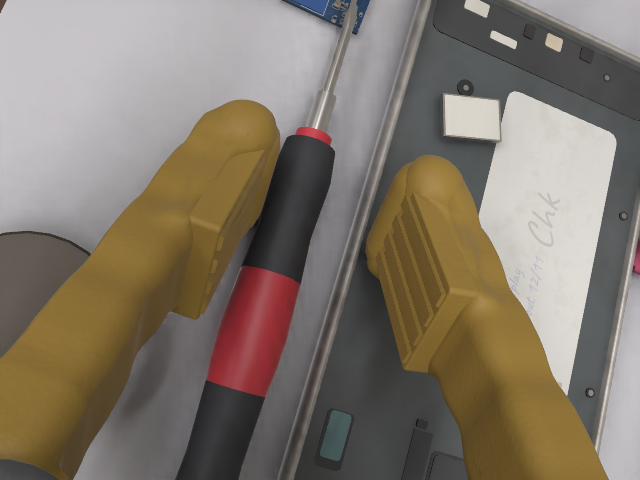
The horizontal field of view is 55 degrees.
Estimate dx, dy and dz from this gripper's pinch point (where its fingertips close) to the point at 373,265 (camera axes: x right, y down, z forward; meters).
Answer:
(0.011, 0.017, 0.001)

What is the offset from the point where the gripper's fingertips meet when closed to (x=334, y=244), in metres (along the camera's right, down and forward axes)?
(0.002, 0.013, 0.019)

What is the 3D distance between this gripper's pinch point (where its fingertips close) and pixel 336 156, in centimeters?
2.5

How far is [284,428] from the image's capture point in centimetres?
14.4

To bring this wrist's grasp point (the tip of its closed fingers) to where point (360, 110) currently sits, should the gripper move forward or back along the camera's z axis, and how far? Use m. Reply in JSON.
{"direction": "forward", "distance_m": 0.026}

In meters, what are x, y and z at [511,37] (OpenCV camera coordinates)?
(0.053, -0.056, 0.170)

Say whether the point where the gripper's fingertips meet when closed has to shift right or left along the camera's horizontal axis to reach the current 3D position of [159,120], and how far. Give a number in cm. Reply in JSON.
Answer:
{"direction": "left", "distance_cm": 4.0}

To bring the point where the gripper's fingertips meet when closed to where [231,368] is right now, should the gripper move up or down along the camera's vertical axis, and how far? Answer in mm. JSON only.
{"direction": "down", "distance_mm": 38}

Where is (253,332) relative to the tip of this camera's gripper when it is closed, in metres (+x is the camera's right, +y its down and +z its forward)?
(-0.015, 0.031, -0.005)

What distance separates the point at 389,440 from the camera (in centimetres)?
14.4

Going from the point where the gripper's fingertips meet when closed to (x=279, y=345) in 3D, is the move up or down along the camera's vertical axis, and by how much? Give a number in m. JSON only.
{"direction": "down", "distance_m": 0.034}

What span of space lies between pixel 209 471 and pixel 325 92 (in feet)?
0.294

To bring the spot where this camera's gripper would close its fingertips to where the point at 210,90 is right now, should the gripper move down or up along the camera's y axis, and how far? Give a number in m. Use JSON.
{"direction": "up", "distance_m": 0.026}

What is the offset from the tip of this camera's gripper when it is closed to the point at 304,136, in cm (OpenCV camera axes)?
(-0.5, -1.3, 0.7)

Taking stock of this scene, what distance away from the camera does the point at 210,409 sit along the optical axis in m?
0.128

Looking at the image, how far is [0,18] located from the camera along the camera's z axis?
0.464 ft

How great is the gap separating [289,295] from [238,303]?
0.011m

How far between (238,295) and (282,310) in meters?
0.010

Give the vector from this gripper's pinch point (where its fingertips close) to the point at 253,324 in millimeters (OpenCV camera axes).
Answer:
(-15, 29, -5)

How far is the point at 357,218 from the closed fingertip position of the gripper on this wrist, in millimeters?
19
